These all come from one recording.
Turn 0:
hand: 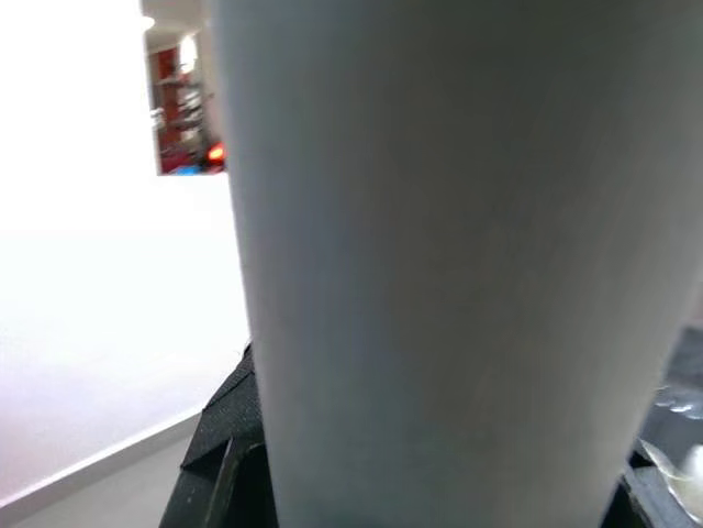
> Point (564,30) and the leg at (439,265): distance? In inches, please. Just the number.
1.0
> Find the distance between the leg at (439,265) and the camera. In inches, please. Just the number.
1.8
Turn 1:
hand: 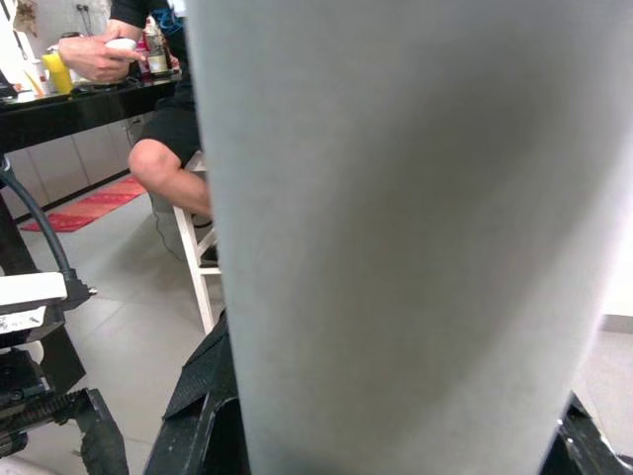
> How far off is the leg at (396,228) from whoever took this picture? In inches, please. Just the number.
1.8
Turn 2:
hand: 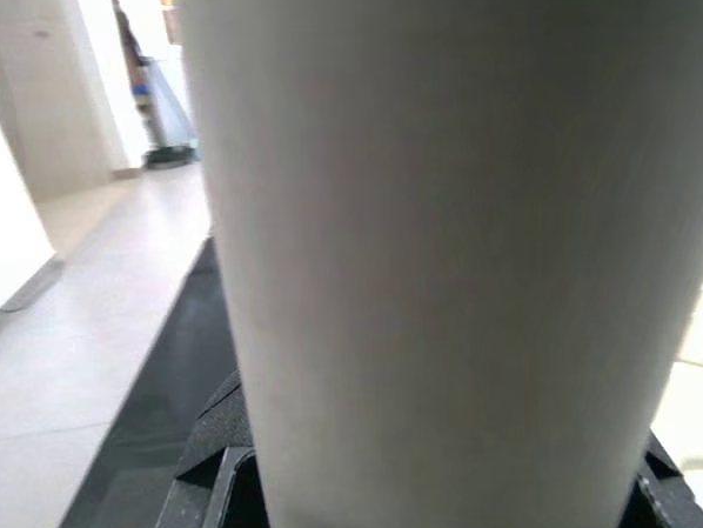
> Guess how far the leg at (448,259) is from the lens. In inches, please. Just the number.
1.7
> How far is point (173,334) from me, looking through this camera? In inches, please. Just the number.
15.0
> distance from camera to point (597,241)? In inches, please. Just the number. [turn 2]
1.7
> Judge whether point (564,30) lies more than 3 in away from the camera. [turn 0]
No
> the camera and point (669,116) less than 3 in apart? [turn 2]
Yes
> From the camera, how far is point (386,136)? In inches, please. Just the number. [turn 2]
1.6
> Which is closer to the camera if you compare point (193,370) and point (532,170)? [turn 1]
point (532,170)
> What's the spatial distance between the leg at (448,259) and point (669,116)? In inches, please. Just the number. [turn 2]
0.9
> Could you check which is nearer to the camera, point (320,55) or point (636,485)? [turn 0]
point (320,55)
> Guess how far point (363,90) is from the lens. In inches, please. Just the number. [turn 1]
1.6
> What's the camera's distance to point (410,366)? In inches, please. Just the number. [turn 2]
1.9
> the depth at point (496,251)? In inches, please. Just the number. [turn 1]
1.8
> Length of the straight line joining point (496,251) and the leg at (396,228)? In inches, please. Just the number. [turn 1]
0.5
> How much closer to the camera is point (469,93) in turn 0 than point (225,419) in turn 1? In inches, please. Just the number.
0.9
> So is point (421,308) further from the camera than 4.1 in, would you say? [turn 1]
No
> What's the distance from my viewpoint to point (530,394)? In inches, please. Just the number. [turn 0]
2.0
